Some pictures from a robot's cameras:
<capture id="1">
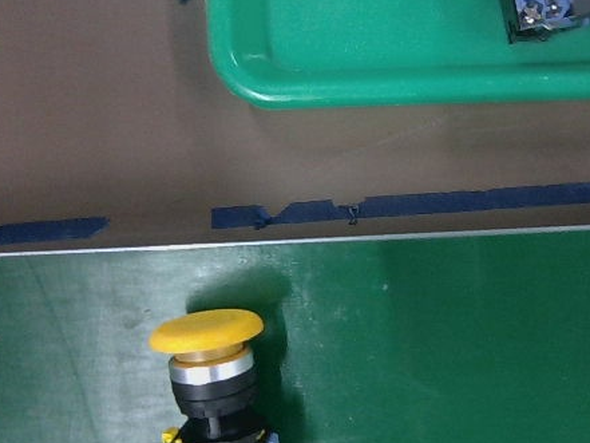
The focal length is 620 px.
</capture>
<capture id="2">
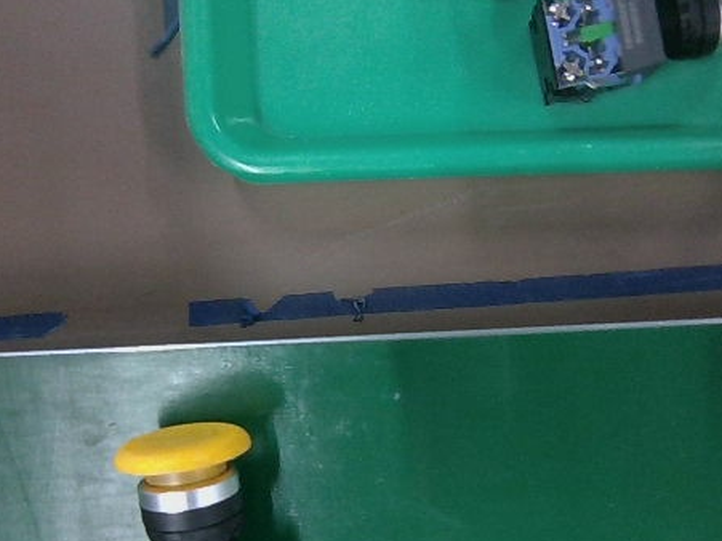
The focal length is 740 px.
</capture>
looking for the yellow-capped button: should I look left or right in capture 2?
left
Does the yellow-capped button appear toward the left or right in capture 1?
left
